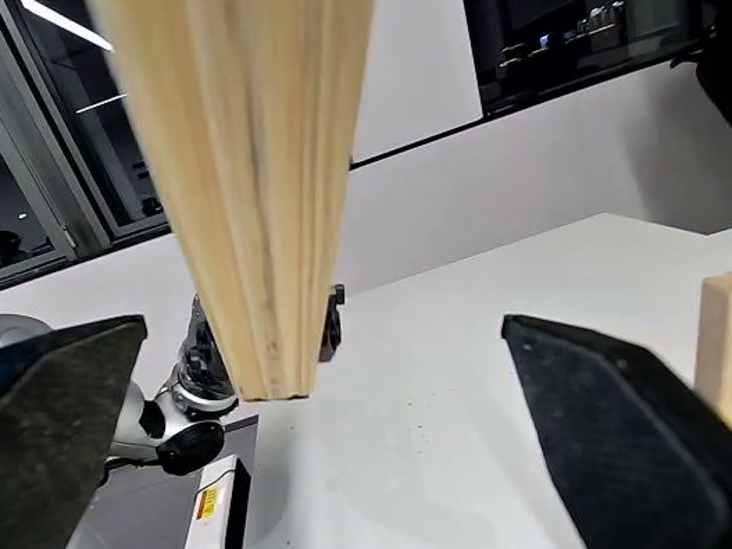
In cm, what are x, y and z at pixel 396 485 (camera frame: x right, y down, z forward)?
(3.1, 21.2, 41.5)

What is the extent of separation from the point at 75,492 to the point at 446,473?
40.1cm

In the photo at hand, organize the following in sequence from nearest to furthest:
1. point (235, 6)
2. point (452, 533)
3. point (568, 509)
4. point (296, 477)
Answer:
point (235, 6)
point (568, 509)
point (452, 533)
point (296, 477)

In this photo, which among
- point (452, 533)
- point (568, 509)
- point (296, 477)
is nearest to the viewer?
point (568, 509)

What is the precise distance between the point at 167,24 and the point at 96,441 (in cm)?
7.1

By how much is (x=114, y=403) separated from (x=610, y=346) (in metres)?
0.09

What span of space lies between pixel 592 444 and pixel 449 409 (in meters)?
0.45

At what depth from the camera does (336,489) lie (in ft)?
1.42

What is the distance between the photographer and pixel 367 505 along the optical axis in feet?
1.32

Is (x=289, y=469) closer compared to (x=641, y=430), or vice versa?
(x=641, y=430)

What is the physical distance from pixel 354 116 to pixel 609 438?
64mm

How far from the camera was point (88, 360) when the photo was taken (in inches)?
2.91

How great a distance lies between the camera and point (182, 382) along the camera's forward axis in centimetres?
38.8

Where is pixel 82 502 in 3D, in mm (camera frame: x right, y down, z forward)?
(-50, 40, 69)

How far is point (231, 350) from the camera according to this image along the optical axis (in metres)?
0.12

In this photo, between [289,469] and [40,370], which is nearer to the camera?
[40,370]

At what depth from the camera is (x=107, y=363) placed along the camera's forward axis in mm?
80

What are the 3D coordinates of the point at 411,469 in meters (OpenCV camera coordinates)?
(0.047, 0.201, 0.427)

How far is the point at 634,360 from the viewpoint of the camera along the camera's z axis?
0.218ft

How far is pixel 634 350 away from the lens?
69mm

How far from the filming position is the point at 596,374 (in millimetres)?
68

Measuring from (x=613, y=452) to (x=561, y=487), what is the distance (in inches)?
0.76
